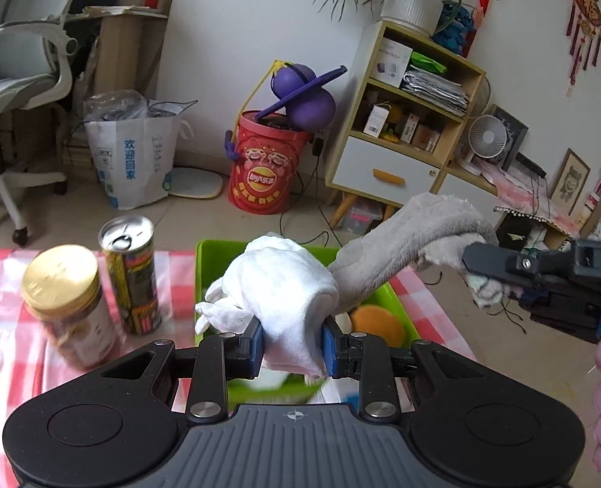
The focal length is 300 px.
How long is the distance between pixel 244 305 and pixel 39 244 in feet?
3.238

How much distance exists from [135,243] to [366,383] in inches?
9.23

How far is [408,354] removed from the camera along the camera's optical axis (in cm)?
9.2

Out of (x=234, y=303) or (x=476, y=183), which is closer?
(x=234, y=303)

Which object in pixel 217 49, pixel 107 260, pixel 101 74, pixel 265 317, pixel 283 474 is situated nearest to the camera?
pixel 283 474

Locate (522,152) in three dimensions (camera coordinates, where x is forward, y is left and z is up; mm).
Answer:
(1146, -1131, 474)

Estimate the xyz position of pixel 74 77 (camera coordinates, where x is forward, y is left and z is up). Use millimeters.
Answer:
(696, 795, 606)

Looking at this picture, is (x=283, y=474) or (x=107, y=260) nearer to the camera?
(x=283, y=474)

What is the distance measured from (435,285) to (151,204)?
115.1 centimetres

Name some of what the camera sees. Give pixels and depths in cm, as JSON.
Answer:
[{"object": "green bin", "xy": [212, 256], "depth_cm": 36.6}]

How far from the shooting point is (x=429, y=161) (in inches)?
37.86

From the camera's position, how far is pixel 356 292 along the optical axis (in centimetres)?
17.3

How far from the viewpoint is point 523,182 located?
1.142 metres

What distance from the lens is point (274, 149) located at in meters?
0.992

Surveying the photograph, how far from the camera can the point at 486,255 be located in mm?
139

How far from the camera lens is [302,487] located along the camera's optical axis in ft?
0.122

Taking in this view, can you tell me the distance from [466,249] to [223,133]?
122.3 centimetres

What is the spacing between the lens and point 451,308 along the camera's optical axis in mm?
1013
